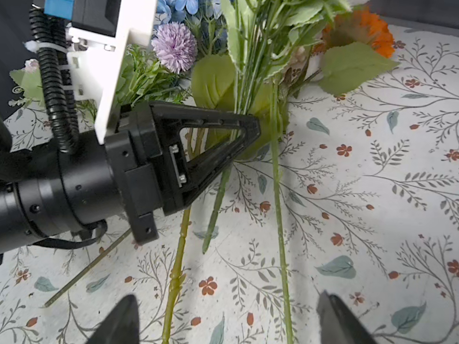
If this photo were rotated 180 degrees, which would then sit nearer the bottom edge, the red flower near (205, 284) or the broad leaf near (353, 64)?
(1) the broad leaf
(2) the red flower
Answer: 1
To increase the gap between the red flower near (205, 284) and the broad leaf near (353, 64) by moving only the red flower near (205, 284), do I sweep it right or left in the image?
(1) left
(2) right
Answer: 1
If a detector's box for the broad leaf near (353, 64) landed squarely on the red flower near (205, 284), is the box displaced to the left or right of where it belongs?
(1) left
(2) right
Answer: 1
